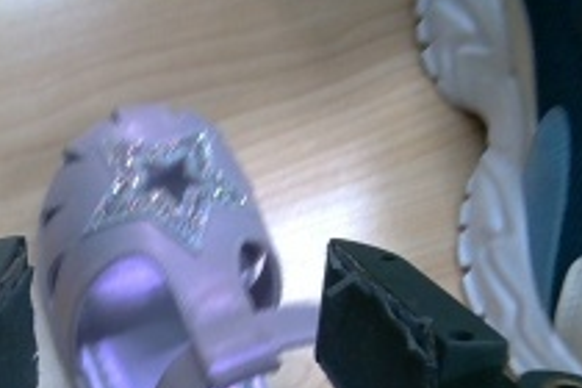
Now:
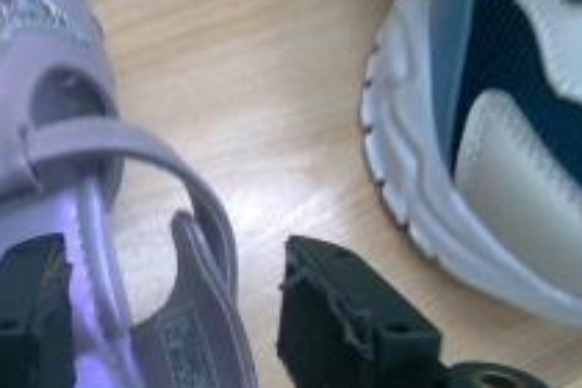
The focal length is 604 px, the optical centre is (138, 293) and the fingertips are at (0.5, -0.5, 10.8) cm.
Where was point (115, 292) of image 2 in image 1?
out of view
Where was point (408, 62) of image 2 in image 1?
[504, 218]
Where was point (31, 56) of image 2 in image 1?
[228, 233]
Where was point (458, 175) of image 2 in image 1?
[558, 323]
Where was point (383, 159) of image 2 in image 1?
[482, 298]
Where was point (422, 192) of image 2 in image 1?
[522, 332]
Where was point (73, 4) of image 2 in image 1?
[241, 184]
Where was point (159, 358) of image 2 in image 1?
out of view
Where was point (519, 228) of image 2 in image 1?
out of view
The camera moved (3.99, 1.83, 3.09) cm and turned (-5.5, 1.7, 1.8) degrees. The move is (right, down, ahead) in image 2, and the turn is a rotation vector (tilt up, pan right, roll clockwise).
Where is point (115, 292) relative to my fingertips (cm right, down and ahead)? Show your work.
In image 1: out of view, so can't triangulate
Estimated depth: about 14.7 cm
Right of the camera = (x - centre x) * depth / focal length = (115 - 138) * 14.7 / 604 = -0.6 cm
Down from the camera = (y - centre y) * depth / focal length = (292 - 293) * 14.7 / 604 = 0.0 cm
Offset = (right, down, depth) - fingertips = (-0.6, 0.0, 14.7) - (0.5, -0.5, 10.8) = (-1.1, 0.5, 3.9) cm
Would closing now pinch that exact spot? no
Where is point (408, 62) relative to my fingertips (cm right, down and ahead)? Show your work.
In image 1: (504, 218)
Lens distortion: small
Without the rotation = (504, 218) rotated by (5.5, -1.7, -1.8) degrees = (483, 149)
Disparity in y = 149 - 62 = 87 px
Pixels from centre = 149 - 293 = -144 px
Depth = (focal length * move down - pixels from centre * move ahead) / disparity = (604 * 1.83 - (-144) * 3.09) / 87 = (1105.32 - (-444.96)) / 87 = 1550.28 / 87 = 17.8 cm
Right of the camera = (x - centre x) * depth / focal length = (408 - 138) * 17.8 / 604 = 8.0 cm
Down from the camera = (y - centre y) * depth / focal length = (62 - 293) * 17.8 / 604 = -6.8 cm
Offset = (right, down, depth) - fingertips = (8.0, -6.8, 17.8) - (0.5, -0.5, 10.8) = (7.5, -6.3, 7.0) cm
Would closing now pinch that exact spot? no
